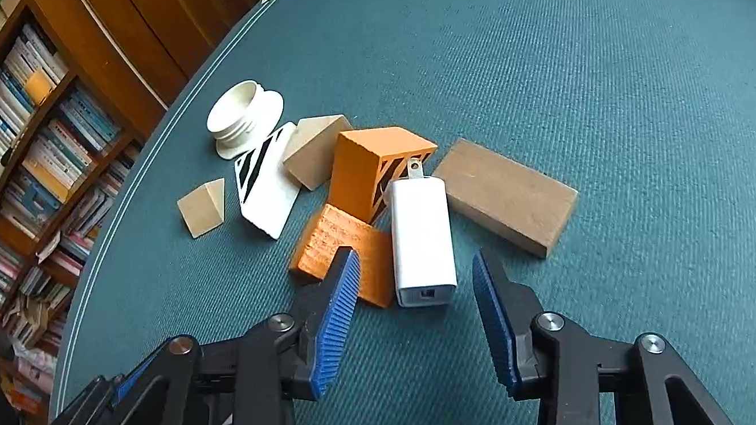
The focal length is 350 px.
object width the charger: 20 millimeters.
sensor-to-charger distance: 119 millimeters.
